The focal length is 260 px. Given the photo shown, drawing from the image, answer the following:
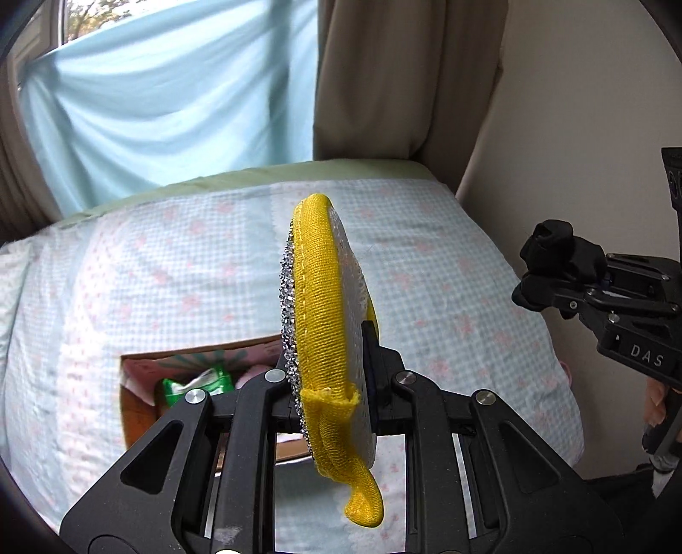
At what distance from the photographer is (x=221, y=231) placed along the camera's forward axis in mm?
566

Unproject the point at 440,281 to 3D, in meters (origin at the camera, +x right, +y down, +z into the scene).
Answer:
(0.212, 0.038, 0.535)

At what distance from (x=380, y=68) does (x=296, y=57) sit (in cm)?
31.8

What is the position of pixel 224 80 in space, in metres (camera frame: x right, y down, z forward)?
(-0.391, -0.611, 0.655)

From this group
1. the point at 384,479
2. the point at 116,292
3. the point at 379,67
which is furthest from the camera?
the point at 379,67

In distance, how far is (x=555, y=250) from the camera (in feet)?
0.38

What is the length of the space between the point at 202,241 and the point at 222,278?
0.12 meters

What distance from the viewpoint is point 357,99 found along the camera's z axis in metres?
0.65

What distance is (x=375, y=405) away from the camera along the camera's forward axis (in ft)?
0.24

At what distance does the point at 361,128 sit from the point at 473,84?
408mm

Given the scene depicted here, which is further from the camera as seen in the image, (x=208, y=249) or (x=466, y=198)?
(x=466, y=198)

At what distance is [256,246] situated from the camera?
55.1cm

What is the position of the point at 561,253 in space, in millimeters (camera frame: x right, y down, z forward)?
(131, -6, 116)

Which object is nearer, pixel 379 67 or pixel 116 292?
pixel 116 292

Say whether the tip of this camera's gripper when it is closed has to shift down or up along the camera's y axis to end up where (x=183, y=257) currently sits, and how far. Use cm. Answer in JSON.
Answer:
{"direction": "up", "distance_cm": 4.7}

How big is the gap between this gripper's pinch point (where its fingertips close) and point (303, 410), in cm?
6.9

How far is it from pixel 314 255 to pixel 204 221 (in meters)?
0.61

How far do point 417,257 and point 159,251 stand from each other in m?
0.60

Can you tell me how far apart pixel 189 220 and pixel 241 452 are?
2.147 ft

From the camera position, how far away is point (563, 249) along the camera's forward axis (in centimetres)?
11.5

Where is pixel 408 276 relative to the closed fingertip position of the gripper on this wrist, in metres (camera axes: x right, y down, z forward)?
(0.139, -0.007, 0.405)

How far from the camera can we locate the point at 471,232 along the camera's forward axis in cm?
63.6

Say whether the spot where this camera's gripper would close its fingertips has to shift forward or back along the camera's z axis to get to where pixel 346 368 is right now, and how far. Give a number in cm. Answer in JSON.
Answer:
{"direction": "back", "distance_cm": 6.8}

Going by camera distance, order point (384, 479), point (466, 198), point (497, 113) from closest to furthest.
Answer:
point (384, 479), point (497, 113), point (466, 198)

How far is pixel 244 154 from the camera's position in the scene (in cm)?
90.7

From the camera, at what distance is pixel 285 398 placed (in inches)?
2.99

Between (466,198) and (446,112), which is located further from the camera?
(466,198)
